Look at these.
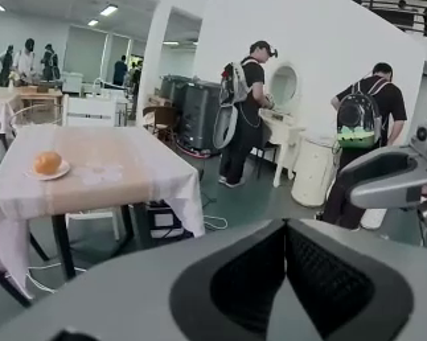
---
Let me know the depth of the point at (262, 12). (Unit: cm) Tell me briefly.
251 cm or so.
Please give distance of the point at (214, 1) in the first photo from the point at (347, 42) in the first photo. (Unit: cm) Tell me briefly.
About 294 cm.
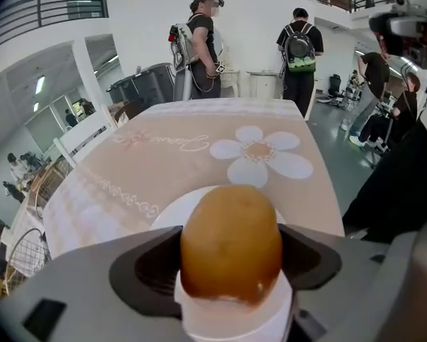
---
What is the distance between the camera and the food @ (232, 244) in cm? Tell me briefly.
7 cm, roughly.
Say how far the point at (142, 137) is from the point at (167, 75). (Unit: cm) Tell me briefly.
About 211 cm, straight-line.
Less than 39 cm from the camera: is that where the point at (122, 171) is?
yes
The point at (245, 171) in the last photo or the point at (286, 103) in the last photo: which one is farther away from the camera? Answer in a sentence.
The point at (286, 103) in the last photo is further away.
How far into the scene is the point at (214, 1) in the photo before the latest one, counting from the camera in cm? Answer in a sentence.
It's roughly 324 cm from the lens.
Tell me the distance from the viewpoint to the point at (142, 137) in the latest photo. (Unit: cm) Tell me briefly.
Estimated at 33 cm.
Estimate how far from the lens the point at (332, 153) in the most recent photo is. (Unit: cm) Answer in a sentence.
I'd say 112 cm.
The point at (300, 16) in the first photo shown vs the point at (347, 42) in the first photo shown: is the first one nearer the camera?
no
